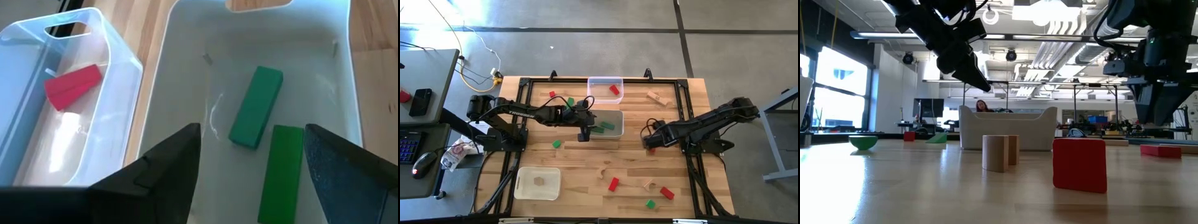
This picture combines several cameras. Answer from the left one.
Q1. How far is the red block at x=73, y=85 in front of your fingers, counting only the gripper's forward direction?
A1. 19.6 centimeters

Q2. The red block at x=73, y=85 is to the right of the end effector, true? (yes/no)
A2. no

